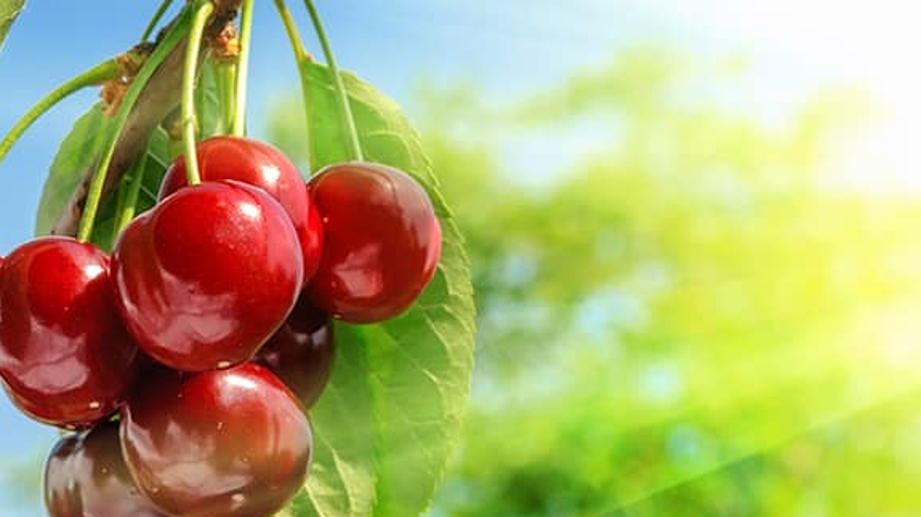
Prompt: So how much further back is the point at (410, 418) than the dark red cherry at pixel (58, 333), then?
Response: around 2.0 inches

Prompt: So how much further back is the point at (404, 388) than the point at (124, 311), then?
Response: around 2.0 inches

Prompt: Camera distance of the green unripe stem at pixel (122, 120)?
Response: around 12.2 inches

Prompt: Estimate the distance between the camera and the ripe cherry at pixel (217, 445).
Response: around 11.1 inches

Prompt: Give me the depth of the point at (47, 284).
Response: around 11.2 inches

